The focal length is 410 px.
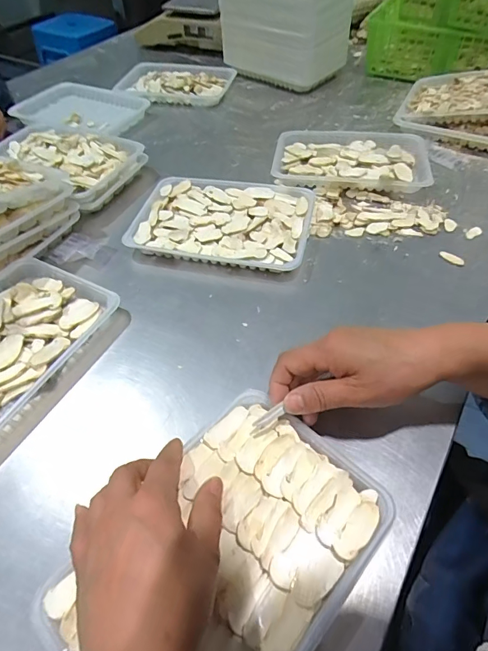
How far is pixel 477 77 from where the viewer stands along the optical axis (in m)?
0.680

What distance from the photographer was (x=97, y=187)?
23.59 inches

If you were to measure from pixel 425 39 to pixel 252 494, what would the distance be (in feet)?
3.099

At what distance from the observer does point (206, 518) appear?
268 mm

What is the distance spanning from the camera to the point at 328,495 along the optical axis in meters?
0.312

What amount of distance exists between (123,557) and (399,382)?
0.218 meters

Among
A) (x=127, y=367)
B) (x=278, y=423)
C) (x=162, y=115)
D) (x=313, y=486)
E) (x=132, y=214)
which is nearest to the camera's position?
(x=313, y=486)

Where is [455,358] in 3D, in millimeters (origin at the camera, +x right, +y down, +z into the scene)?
(159, 24, 305)

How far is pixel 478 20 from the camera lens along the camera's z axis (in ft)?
2.385

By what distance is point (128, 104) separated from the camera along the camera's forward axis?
0.820m

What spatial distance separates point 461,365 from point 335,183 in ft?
1.258

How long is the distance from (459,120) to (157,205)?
1.696 feet

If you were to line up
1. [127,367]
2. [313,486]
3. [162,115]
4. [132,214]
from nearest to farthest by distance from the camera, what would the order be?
[313,486], [127,367], [132,214], [162,115]

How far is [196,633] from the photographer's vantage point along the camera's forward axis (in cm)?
20.4

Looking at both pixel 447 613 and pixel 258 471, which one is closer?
pixel 447 613

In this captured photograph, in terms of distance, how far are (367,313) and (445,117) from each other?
1.448ft

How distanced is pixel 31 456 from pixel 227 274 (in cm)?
29.0

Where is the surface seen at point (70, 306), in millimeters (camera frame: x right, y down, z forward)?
(-201, -22, 471)

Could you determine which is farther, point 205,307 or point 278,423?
point 205,307

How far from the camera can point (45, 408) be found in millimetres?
408

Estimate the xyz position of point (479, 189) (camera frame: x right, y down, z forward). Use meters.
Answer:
(0.356, -0.206, 0.615)

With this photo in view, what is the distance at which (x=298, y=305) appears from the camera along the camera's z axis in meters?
0.475
